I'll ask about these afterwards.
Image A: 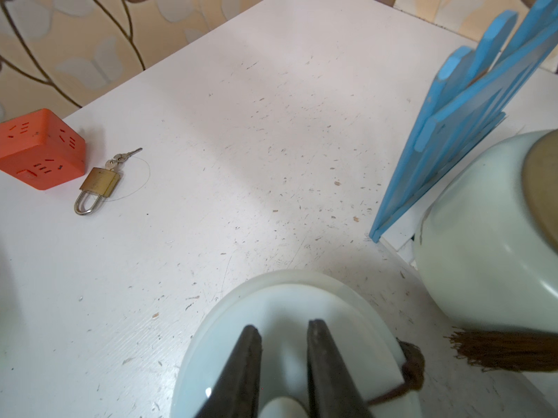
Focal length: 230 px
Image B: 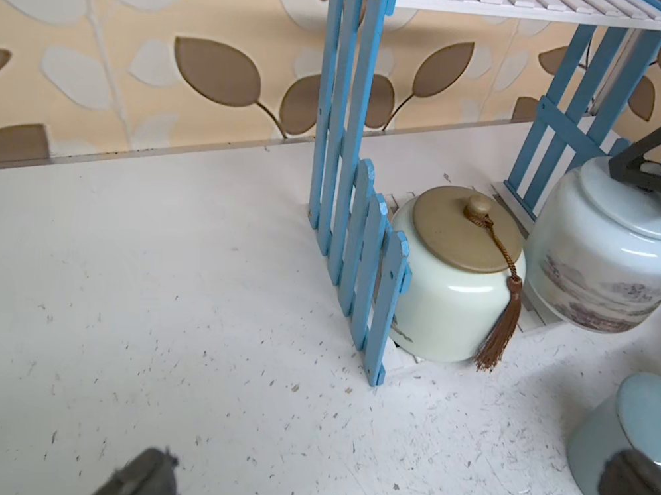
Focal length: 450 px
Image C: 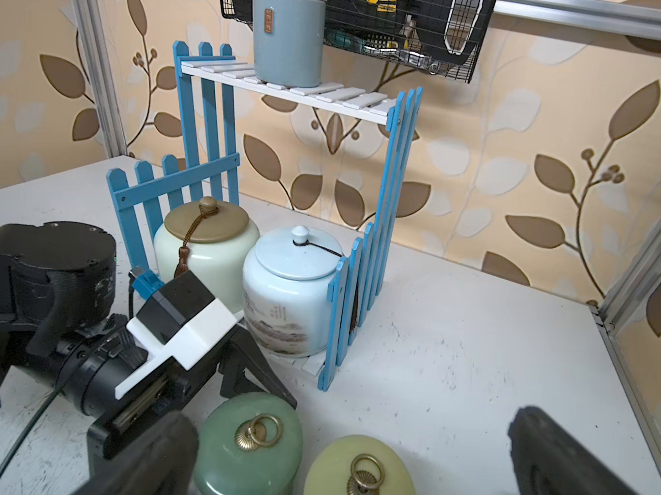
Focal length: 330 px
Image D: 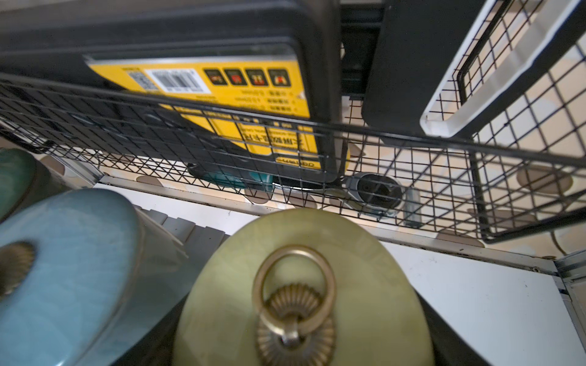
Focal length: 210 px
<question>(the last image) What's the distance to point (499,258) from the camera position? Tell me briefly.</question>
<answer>Somewhere near 415mm.</answer>
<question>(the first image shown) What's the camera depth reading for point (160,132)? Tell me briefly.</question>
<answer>Somewhere near 329mm.</answer>
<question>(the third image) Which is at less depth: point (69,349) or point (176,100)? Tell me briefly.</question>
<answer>That would be point (69,349).</answer>
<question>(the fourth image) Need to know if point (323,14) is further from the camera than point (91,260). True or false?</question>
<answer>False.</answer>
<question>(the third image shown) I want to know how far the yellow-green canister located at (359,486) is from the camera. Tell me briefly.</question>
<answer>I'd say 217mm.</answer>
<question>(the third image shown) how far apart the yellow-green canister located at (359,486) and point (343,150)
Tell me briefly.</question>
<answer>My estimate is 551mm.</answer>
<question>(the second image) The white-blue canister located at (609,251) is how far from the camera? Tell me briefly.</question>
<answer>Depth: 318mm.</answer>
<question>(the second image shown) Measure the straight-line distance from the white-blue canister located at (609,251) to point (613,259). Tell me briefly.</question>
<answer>They're about 8mm apart.</answer>
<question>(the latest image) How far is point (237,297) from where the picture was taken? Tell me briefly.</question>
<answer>Point (237,297) sits about 67mm away.</answer>
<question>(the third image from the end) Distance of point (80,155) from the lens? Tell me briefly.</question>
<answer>Depth: 565mm.</answer>
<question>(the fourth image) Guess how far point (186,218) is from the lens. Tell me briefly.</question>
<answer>Around 516mm.</answer>
